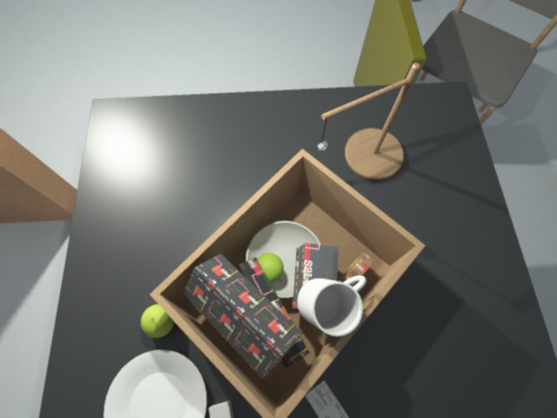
farther from camera: pixel x=17, y=245 than the mug at x=332, y=304? Return a boolean. true
What distance separates the box at x=357, y=268 from the camera (millimeters)? Tell me briefly. Roughly 730 mm from the viewpoint.
Say the depth of pixel x=473, y=306. (Unit: millimeters) Tell me briefly. 775 mm.
Quick one: how much further out is pixel x=231, y=32 than pixel x=276, y=321 (millimeters)? Tell me briefly. 1694 mm.
what depth is pixel x=10, y=300 at
(Unit: millimeters) Tell me briefly. Depth: 1656 mm.
distance from camera to pixel x=97, y=314 (millimeters)? Tell me briefly. Roughly 769 mm from the viewpoint.
Find the distance between pixel x=323, y=333 and the camera. (Unit: millimeters) Tell me briefly. Somewhere near 751 mm.
